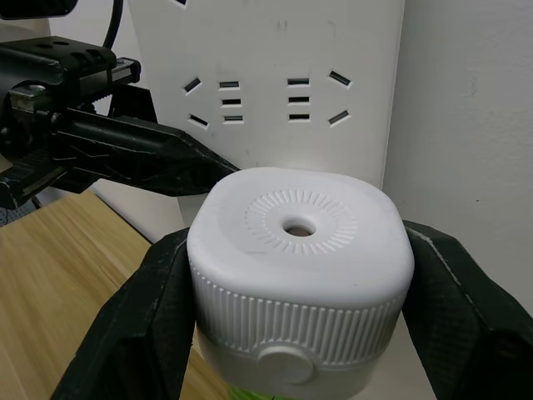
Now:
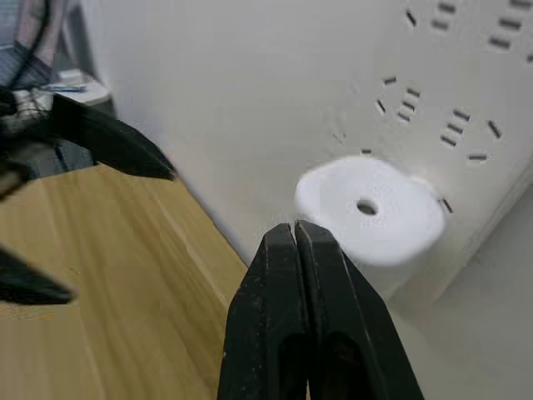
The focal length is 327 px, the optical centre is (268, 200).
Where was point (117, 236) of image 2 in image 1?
[51, 285]
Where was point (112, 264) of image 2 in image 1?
[49, 316]
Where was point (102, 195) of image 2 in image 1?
[30, 246]
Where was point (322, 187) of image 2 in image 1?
moved
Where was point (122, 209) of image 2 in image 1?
[54, 256]
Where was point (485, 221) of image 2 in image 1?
hidden
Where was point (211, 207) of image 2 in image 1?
[145, 230]
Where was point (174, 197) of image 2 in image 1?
[107, 229]
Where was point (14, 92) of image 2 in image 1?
out of view
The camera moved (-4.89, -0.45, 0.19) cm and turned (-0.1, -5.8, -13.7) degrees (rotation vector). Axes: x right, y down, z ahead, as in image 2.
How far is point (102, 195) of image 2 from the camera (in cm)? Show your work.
Same point in image 1: (30, 246)
Lens distortion: too large to triangulate
Estimated depth ≈ 49.9 cm
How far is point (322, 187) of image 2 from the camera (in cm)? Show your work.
Same point in image 1: it moved, so can't triangulate
Estimated depth ≈ 13.1 cm
